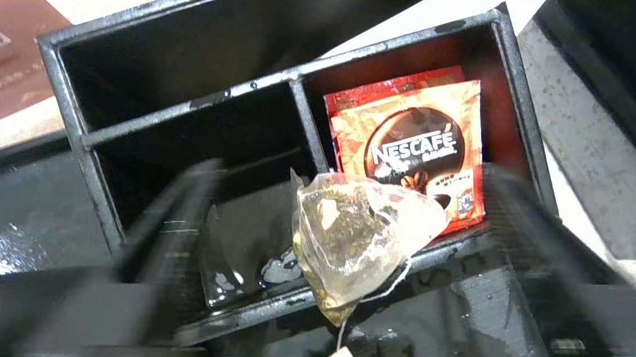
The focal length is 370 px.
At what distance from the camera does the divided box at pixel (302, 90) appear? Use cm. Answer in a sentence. In this image, the depth of the divided box at pixel (302, 90) is roughly 13 cm.
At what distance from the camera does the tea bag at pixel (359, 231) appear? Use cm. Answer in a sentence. In this image, the depth of the tea bag at pixel (359, 231) is roughly 12 cm.
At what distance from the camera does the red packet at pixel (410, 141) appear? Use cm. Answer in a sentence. In this image, the depth of the red packet at pixel (410, 141) is roughly 16 cm.
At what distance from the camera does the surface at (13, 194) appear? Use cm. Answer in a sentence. In this image, the depth of the surface at (13, 194) is roughly 21 cm.
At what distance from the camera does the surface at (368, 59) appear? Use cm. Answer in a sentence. In this image, the depth of the surface at (368, 59) is roughly 14 cm.
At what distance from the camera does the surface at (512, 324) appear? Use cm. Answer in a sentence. In this image, the depth of the surface at (512, 324) is roughly 18 cm.
